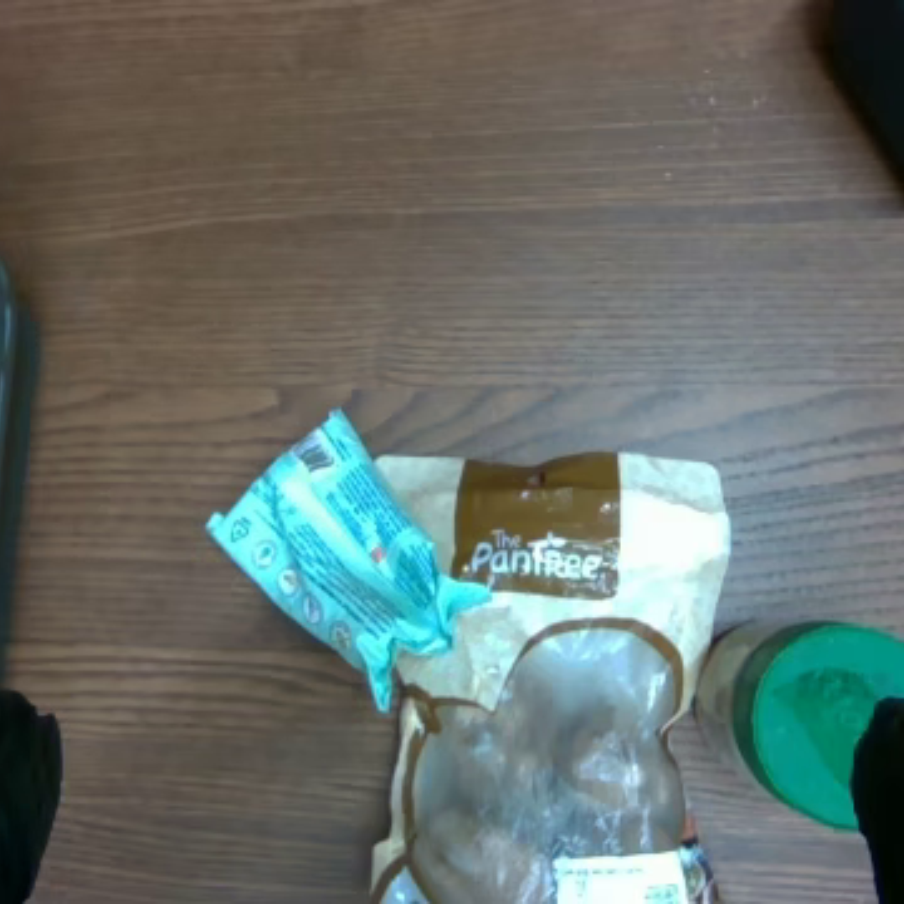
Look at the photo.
Question: Camera's-eye view: which sideways move, left or right, would risk hitting the ribbed green lid at (824, 666)?
A: left B: right
Answer: B

Question: Measuring horizontal pixel position from the image's left edge, is the ribbed green lid at (824, 666) farther from that edge than the snack pouch at (541, 812)?
A: no B: yes
Answer: B

Question: If a sideways scanning beam hits the snack pouch at (541, 812) after the mint-green packet at (317, 531), is it travelling toward the right or left?
A: left B: right
Answer: B

